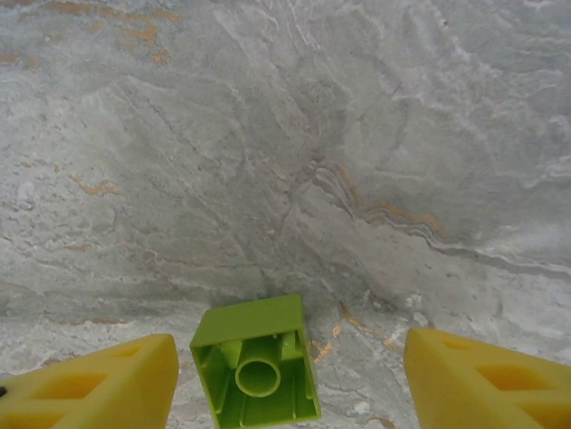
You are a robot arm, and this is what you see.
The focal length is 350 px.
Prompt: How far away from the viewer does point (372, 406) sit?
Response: I'd estimate 0.128 metres.

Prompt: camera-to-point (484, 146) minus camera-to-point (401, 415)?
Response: Depth difference is -0.025 metres.

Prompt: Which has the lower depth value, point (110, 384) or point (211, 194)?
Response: Point (110, 384), I think.

